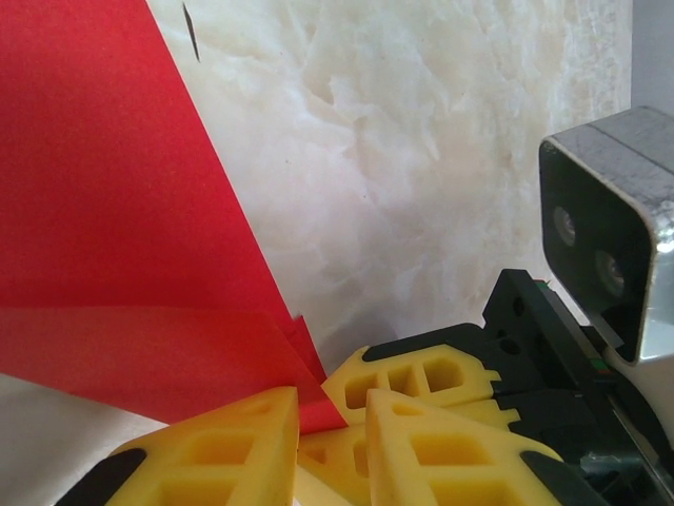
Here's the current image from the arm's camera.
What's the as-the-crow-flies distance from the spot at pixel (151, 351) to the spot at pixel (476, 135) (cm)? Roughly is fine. Around 19 cm.
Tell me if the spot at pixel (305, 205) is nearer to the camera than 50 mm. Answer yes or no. No.
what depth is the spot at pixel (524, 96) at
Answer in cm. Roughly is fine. Around 26 cm.
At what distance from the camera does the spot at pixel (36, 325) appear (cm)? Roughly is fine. Around 8 cm.
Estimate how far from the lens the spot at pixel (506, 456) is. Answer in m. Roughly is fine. Around 0.06 m.
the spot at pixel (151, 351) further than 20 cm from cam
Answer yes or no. No.
